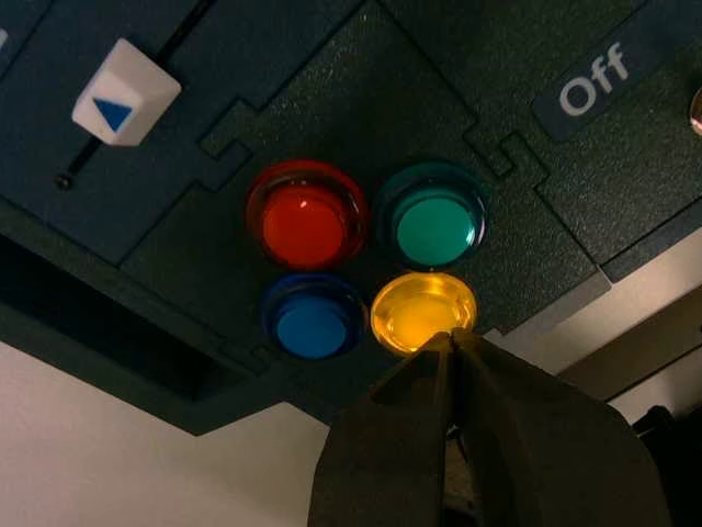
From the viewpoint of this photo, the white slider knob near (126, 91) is 9.4 cm away.
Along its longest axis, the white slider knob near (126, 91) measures 2.0 cm.
